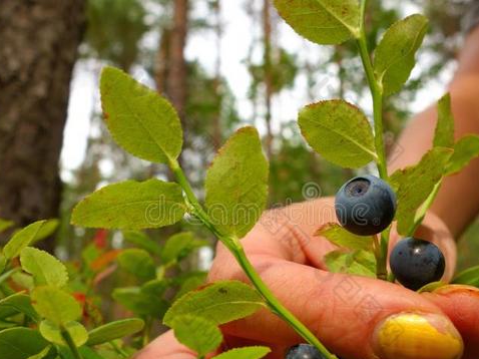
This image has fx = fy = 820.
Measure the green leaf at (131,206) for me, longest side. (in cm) Looks like 1.5 cm.
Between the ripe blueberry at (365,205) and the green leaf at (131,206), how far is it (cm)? Around 3.2 cm.
